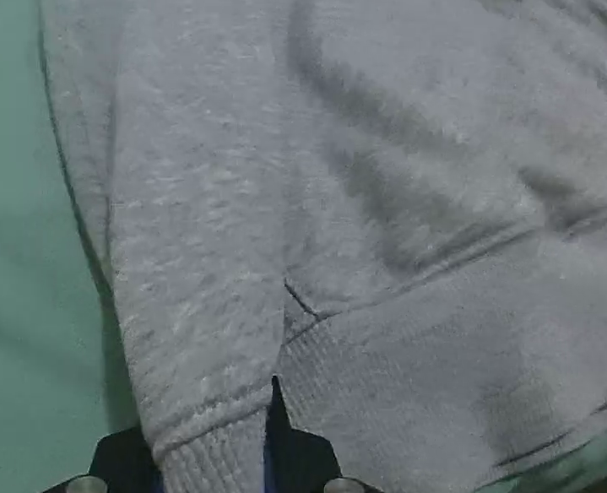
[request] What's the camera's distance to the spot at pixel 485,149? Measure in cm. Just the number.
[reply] 20.1
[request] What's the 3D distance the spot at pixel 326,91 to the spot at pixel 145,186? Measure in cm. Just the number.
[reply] 10.0
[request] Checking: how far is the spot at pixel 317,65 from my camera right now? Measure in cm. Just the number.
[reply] 20.6
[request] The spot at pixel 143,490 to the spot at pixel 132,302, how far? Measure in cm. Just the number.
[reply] 4.4
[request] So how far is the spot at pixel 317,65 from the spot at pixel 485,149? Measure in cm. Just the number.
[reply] 7.7
